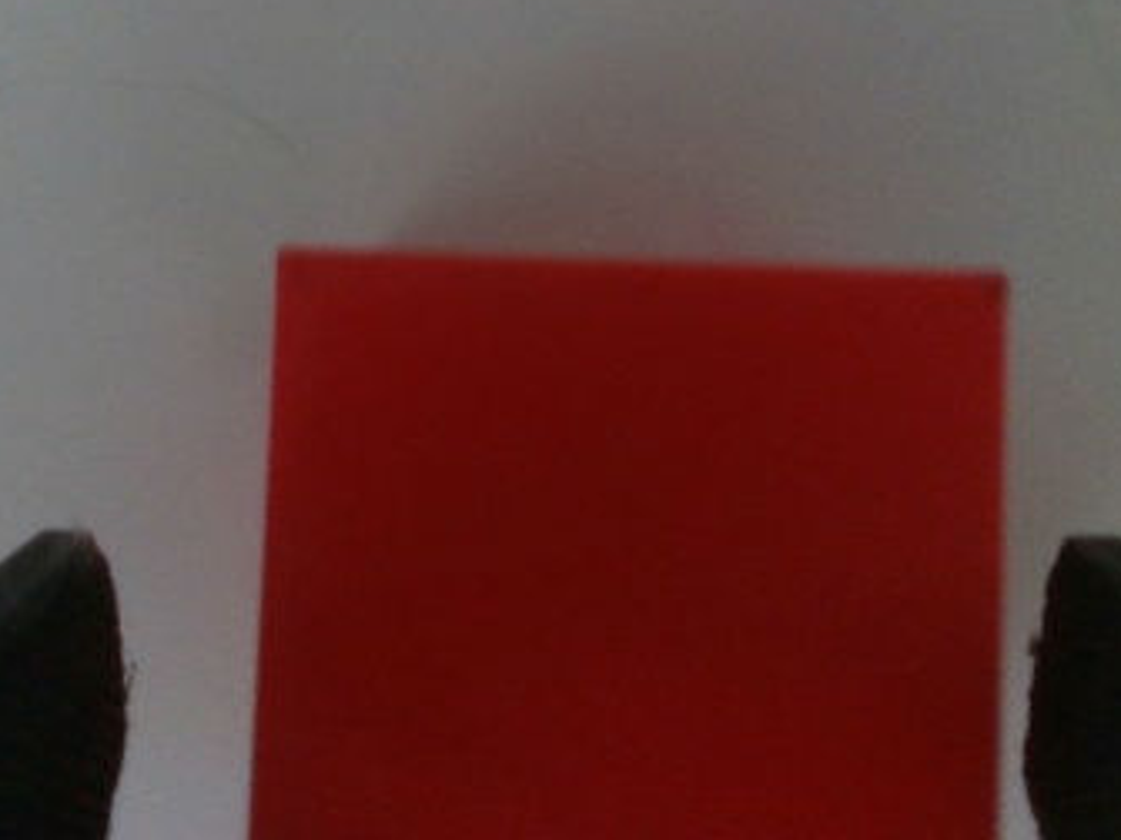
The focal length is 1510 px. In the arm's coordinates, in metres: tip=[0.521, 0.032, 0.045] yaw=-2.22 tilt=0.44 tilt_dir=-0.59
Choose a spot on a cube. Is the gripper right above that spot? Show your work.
Cube: pixel (637, 540)
Going straight down, the gripper lands at: (583, 637)
Gap right in the picture ≈ 0.003 m
Gap up in the picture ≈ 0.009 m
Picture right, in the arm's axes = (cos(yaw), sin(yaw)) = (cos(-2.22), sin(-2.22)) = (-0.605, -0.797)
Picture up, in the arm's axes = (-sin(yaw), cos(yaw)) = (0.797, -0.605)
Move = gap right × picture right + gap up × picture up = 0.003 × (-0.605, -0.797) + 0.009 × (0.797, -0.605) = (0.005, -0.008) m
New position = tip + move = (0.521, 0.032) + (0.005, -0.008) = (0.526, 0.024) m
Distance to move = √(0.005² + (-0.008)²) = 0.009 m
Lined up (within 0.02 m)? 0.009 < 0.02, so yes
